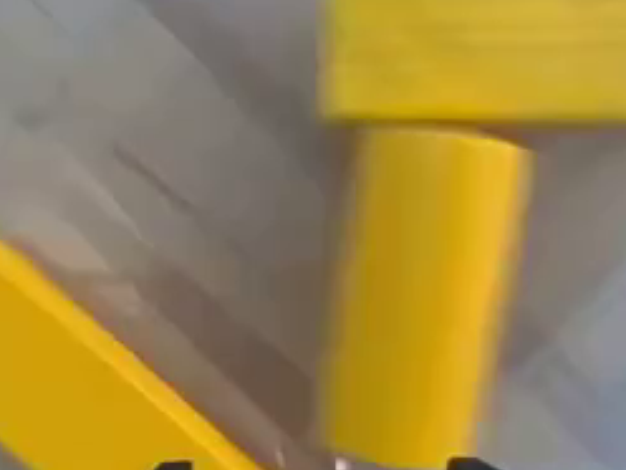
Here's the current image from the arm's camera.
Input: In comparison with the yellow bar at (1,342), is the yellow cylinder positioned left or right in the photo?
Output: right
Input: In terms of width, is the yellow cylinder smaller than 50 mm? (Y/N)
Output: Y
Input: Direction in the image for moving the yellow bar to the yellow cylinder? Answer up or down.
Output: up
